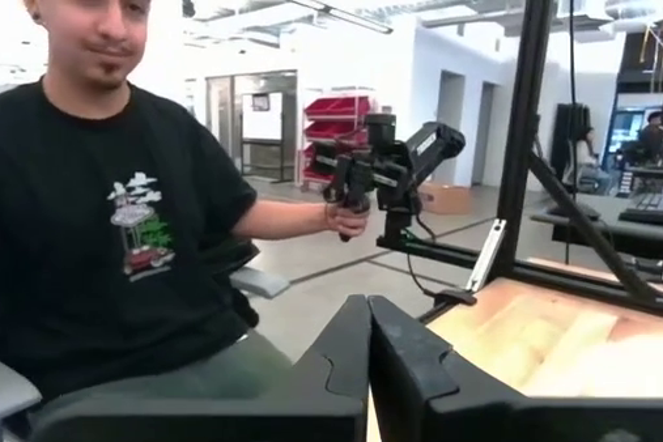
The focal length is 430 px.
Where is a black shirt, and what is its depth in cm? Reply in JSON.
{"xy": [79, 237], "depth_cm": 57.6}
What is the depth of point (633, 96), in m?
4.463
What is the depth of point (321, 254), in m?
3.806
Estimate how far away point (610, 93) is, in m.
4.608
